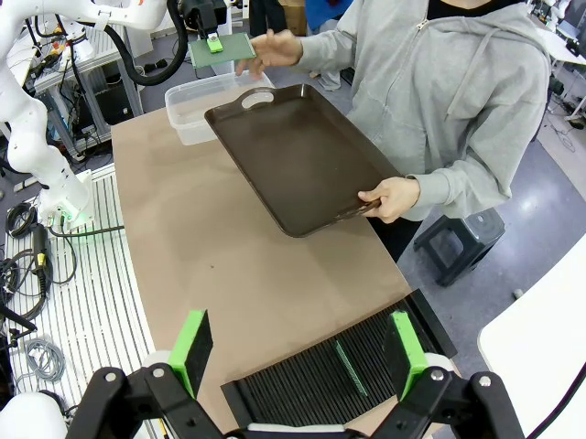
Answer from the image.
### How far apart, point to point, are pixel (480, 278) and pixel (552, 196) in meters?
1.254

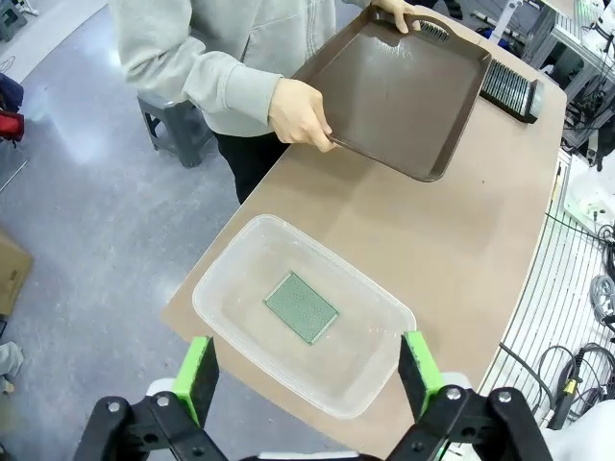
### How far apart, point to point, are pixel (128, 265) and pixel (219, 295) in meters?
1.140

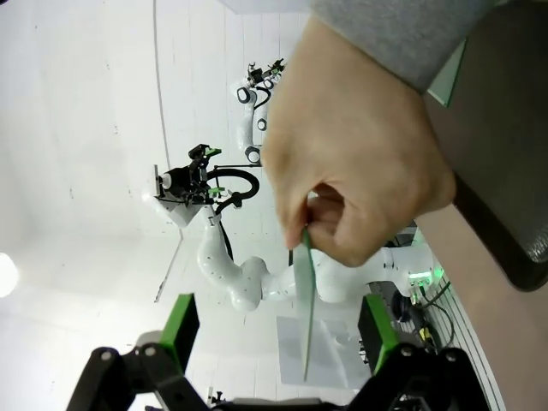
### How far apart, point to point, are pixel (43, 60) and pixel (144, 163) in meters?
1.843

